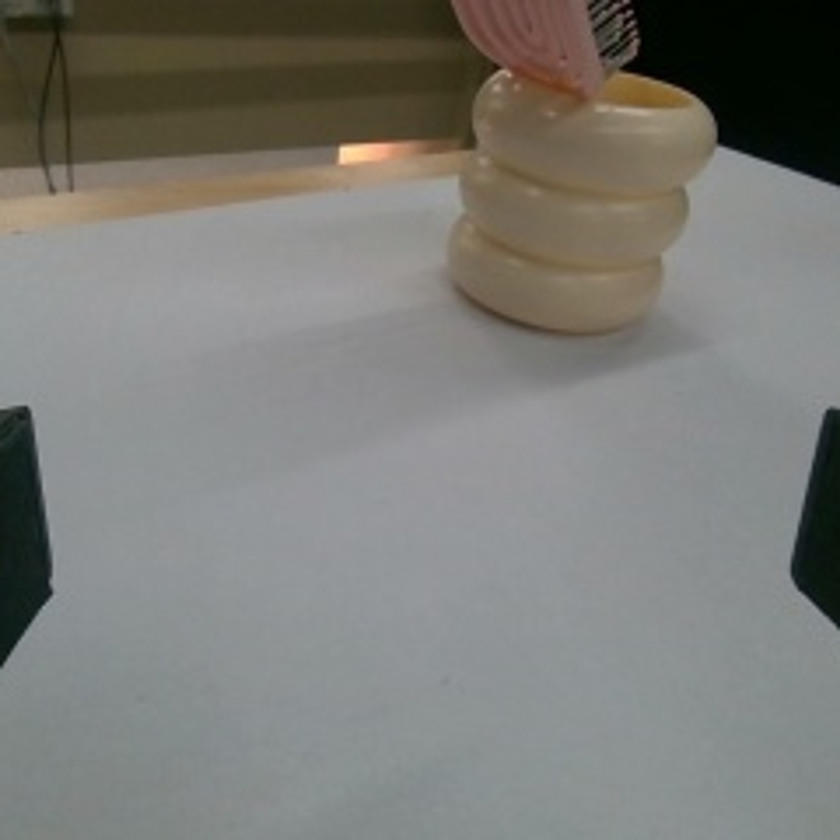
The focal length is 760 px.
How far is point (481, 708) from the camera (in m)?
0.19
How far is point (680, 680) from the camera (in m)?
0.20
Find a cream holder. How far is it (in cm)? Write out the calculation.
Location: (579, 169)
Edges: (466, 170), (683, 225)
Apparent size = √((683 − 466)² + (225 − 170)²) = 224 px
Physical size ≈ 9.7 cm
Depth = focal length × physical size / apparent size = 760 × 9.7 / 224 = 32.9 cm
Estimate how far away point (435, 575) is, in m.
0.22
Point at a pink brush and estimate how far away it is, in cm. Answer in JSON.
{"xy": [565, 43], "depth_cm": 27.2}
